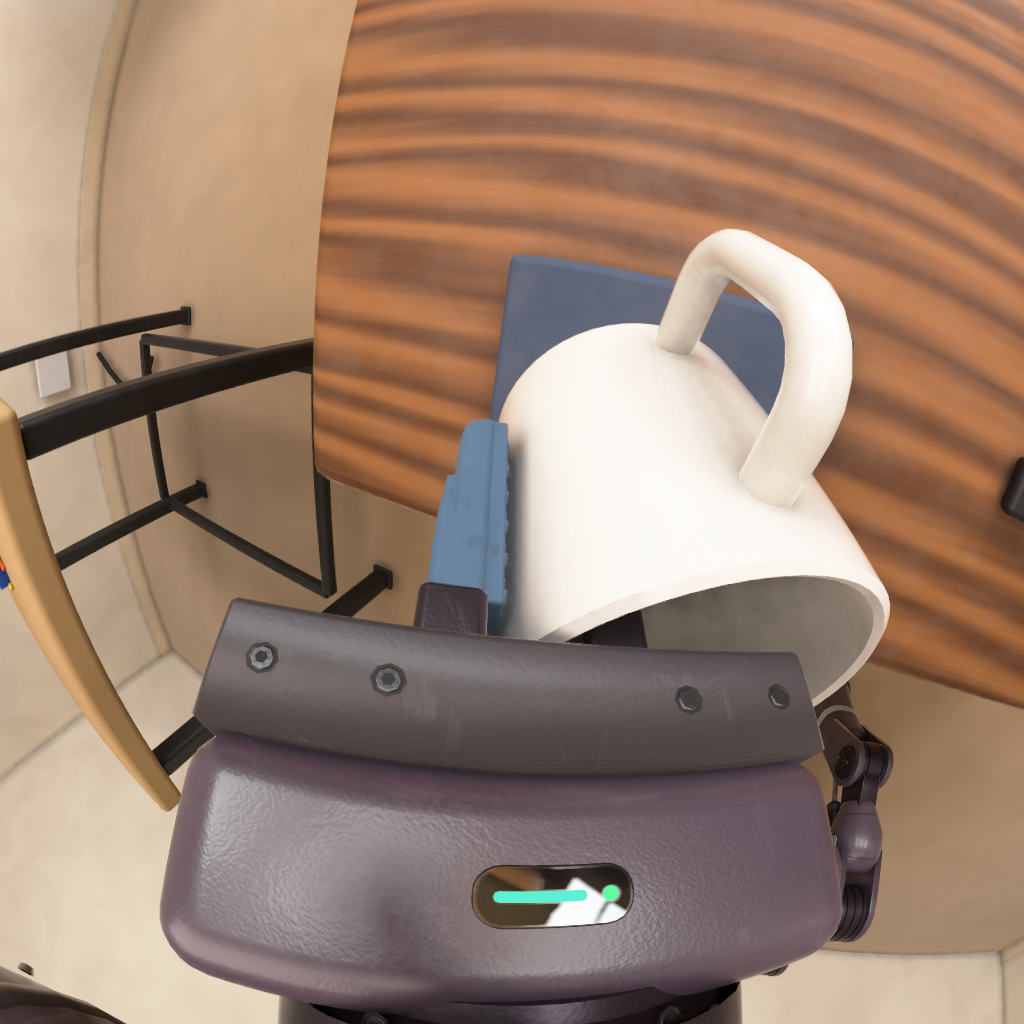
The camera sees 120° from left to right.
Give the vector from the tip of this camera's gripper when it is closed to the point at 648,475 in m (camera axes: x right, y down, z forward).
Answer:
(0.023, 0.002, -0.050)

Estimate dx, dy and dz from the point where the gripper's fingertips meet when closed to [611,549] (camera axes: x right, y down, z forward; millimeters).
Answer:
(15, 14, -57)

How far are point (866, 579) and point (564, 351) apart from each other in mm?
95

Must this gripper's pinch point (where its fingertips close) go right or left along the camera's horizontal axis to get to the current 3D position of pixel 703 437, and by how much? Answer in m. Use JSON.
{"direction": "right", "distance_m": 0.035}

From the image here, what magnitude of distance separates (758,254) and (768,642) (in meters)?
0.104

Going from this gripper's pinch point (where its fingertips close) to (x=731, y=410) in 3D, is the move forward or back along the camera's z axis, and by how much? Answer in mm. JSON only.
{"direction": "back", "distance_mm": 36}

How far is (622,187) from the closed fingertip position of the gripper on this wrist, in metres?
0.301

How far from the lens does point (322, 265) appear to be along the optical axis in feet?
1.415

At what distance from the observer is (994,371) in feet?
0.748

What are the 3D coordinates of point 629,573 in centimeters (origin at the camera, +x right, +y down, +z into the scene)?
(1.7, 0.9, 6.9)

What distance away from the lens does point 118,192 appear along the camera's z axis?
3.759 feet

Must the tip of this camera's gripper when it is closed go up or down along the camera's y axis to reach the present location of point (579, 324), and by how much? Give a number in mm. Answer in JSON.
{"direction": "up", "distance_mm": 128}

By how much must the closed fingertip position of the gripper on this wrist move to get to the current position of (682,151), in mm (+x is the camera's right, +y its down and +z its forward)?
(123, -255, 141)

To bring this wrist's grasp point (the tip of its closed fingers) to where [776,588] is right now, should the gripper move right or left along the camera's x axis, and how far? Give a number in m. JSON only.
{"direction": "right", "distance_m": 0.077}

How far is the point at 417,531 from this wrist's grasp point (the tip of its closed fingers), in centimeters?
100.6

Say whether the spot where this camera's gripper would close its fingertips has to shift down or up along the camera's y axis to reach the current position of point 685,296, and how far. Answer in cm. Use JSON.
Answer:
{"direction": "up", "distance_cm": 4.2}

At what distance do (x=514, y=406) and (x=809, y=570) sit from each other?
0.092m

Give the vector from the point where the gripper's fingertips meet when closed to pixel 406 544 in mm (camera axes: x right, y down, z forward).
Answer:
(-252, 86, 1011)

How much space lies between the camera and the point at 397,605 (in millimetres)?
1245

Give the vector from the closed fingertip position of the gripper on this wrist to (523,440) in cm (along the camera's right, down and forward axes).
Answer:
(0.2, -0.9, -1.4)
